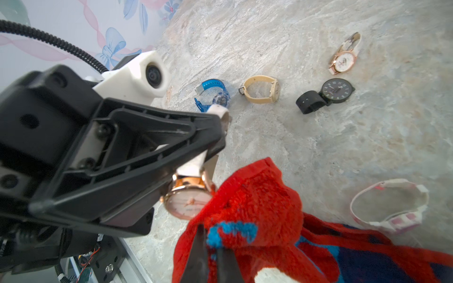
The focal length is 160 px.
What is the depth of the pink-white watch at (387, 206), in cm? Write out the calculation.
Physical size ~ 6.0 cm
Edges: (380, 231), (397, 178)
Size in pixels = sqrt((397 - 380)**2 + (231 - 178)**2) = 56 px
Distance from the camera = focal length * physical size / size in pixels = 160 * 6.0 / 56 = 17.1 cm
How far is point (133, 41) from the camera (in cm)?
56.8
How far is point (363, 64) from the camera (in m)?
0.251
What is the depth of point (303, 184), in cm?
22.9
